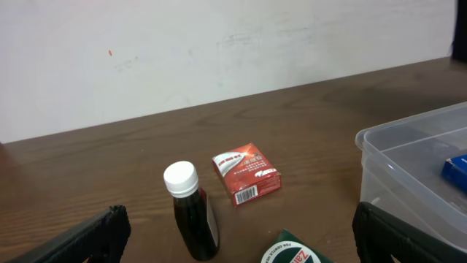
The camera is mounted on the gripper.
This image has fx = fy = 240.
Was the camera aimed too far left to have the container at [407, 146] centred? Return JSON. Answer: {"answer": "yes"}
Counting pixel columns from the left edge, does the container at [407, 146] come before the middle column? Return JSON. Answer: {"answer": "no"}
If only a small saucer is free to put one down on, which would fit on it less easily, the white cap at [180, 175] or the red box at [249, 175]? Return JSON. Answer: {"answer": "the red box"}
